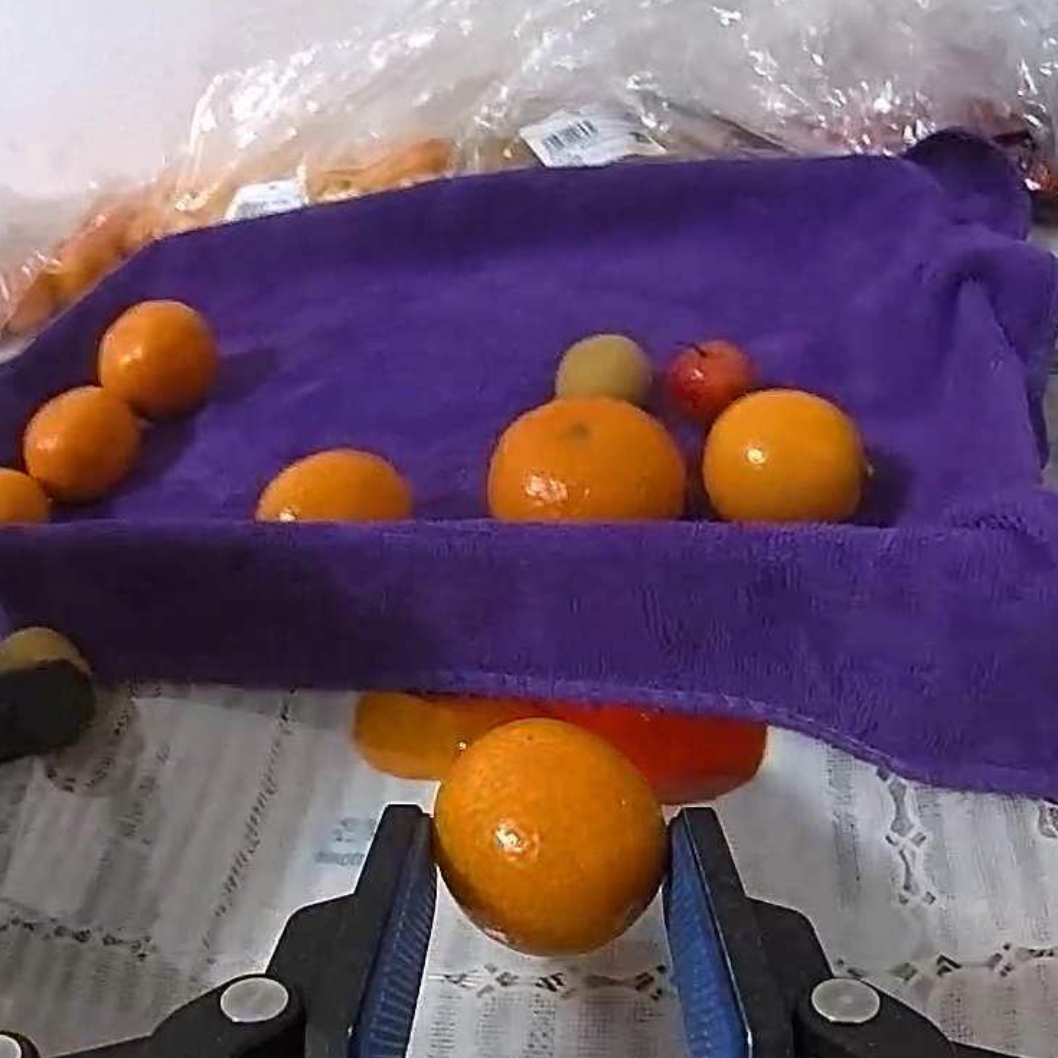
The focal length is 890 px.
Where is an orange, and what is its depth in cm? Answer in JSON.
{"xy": [551, 838], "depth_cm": 10.7}
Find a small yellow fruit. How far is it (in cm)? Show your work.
Location: (607, 363)
Edge pixels: (559, 362), (652, 371)
Size in pixels = √((652 − 559)² + (371 − 362)²) = 93 px
True size ≈ 2.4 cm
Distance from the camera = focal length × true size / size in pixels = 890 × 2.4 / 93 = 23.0 cm
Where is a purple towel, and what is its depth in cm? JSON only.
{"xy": [983, 636], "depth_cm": 12.9}
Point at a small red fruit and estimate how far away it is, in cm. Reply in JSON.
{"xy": [712, 376], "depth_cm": 21.0}
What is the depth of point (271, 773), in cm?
17.5
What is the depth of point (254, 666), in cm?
18.7
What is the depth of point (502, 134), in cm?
34.8
